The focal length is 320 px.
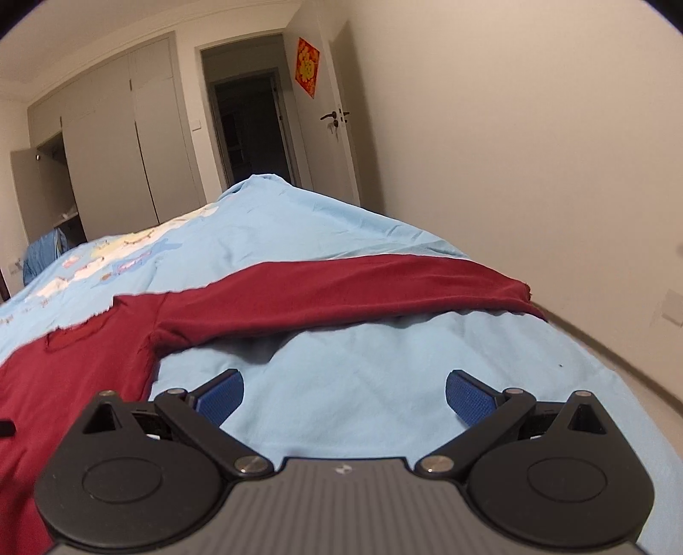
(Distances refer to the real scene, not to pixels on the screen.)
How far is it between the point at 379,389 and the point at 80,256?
5.743 ft

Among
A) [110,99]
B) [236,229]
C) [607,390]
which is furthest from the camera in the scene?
[110,99]

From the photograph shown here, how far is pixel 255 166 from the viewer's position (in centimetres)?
399.1

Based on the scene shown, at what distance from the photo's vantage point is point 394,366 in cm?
19.1

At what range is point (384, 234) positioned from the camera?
408mm

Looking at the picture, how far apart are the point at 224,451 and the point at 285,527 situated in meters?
0.026

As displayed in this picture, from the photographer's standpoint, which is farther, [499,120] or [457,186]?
[457,186]

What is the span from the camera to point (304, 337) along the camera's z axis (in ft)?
0.773

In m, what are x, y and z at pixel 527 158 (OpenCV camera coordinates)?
(0.722, -0.556, 1.019)

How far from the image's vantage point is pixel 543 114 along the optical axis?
844mm

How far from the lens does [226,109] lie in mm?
3498

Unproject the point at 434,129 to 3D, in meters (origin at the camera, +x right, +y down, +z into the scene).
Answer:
(0.481, -0.910, 1.495)

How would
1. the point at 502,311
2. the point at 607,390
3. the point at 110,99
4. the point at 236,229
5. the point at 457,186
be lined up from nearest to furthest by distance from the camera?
the point at 607,390
the point at 502,311
the point at 236,229
the point at 457,186
the point at 110,99

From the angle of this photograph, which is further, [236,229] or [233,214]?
[233,214]

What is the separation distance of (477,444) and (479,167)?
1.523 meters

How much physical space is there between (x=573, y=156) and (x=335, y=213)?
0.939 m

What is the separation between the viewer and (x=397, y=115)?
1.759m

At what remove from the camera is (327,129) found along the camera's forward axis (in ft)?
6.832

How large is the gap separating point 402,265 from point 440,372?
13.5 cm

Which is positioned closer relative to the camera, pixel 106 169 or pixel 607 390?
pixel 607 390

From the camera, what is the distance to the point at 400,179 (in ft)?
6.618

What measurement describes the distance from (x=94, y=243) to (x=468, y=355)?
1940 mm

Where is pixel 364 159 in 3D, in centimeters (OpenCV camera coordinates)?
(14.7, -111.4, 237.5)
